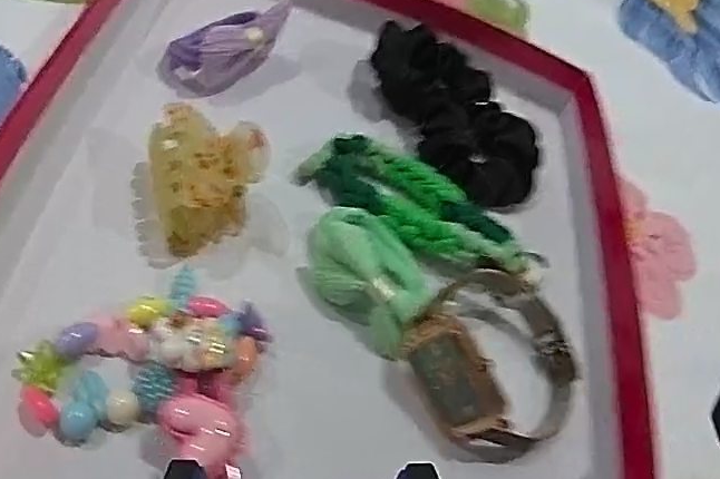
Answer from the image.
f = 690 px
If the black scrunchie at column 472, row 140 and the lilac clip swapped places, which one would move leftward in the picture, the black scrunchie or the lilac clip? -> The black scrunchie
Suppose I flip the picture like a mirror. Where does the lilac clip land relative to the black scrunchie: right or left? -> Right
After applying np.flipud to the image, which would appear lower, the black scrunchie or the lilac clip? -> The lilac clip
